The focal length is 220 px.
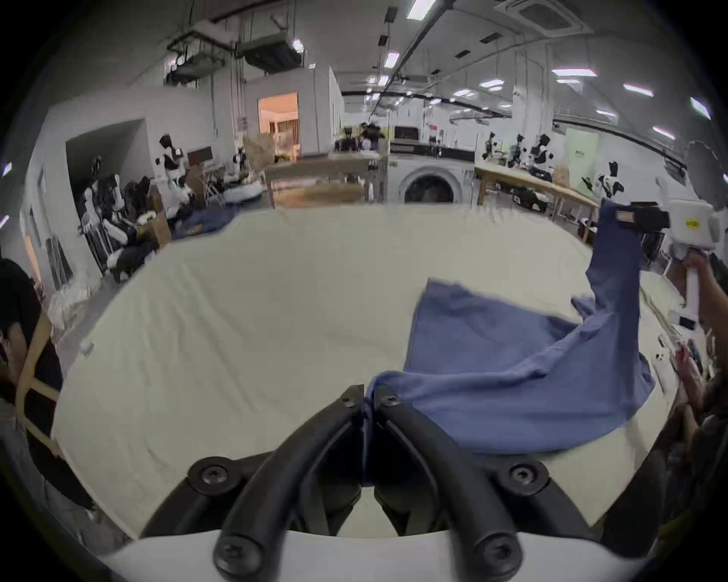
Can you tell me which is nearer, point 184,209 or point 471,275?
point 471,275

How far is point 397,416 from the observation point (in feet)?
0.269

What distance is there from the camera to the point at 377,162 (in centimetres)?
122.5

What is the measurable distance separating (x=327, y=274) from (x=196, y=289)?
32.7 centimetres

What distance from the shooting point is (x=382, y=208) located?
83.6 centimetres

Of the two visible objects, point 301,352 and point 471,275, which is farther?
point 471,275

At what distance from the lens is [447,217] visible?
0.772m

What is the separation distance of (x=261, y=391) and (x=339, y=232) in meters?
0.506

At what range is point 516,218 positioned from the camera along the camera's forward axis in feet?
2.733

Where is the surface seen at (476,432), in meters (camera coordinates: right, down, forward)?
(0.113, 0.143, 0.170)

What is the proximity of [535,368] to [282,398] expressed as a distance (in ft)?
1.133

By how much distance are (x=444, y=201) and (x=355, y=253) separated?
112.6 centimetres

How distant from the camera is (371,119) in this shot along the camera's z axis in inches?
220.89

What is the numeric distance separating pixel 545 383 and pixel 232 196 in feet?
13.244

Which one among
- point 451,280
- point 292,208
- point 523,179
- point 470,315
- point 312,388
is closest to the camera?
point 312,388

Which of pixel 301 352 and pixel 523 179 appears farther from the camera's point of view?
pixel 523 179

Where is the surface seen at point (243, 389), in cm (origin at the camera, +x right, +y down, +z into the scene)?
(-17.1, 13.8, 25.4)

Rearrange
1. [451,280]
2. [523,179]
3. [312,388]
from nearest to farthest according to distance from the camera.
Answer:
1. [312,388]
2. [451,280]
3. [523,179]

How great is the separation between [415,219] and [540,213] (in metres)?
4.184

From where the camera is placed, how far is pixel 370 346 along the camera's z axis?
1.051ft

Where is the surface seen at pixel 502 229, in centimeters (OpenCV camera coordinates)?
(53.7, -24.2, 70.5)

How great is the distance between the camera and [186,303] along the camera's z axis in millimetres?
381

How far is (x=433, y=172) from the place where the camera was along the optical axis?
1185 millimetres
